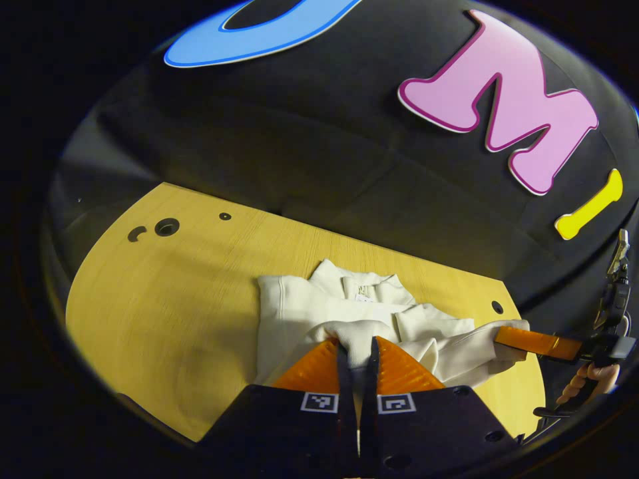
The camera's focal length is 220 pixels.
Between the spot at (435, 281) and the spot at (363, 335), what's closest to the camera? The spot at (363, 335).
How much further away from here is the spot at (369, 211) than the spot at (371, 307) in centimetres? Approx. 5.6 cm.
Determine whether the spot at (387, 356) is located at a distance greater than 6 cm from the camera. Yes.
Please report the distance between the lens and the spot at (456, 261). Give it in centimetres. Approx. 43.8 cm.
